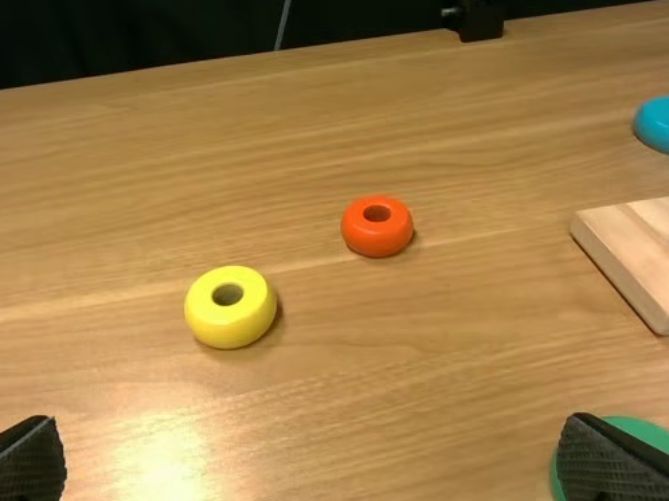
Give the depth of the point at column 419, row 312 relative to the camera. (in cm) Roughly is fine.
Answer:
About 28 cm
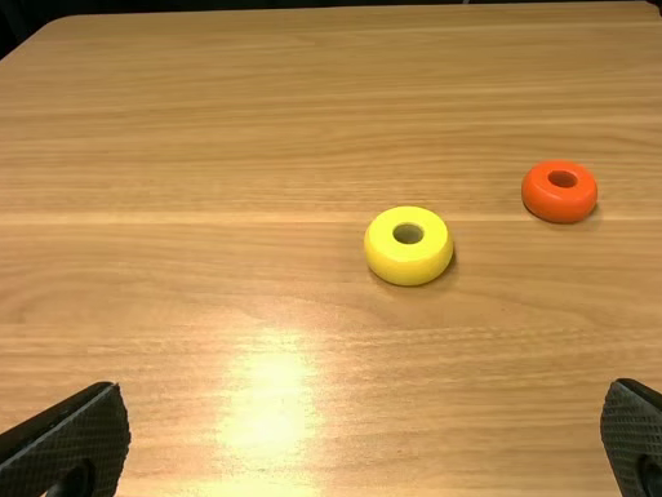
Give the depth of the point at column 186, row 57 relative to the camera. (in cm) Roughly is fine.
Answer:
About 50 cm
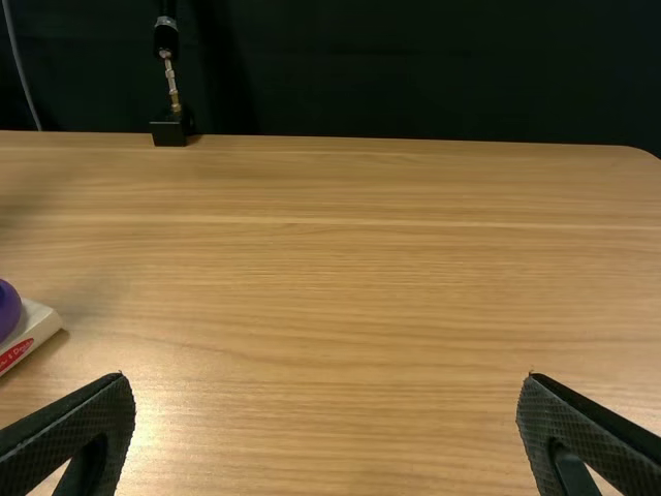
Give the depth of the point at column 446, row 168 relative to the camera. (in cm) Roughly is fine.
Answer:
About 52 cm
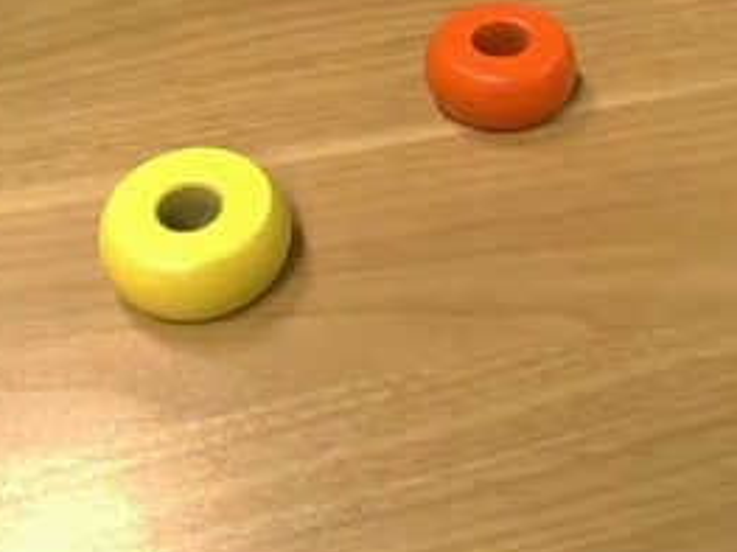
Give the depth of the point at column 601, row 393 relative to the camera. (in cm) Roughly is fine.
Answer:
About 26 cm
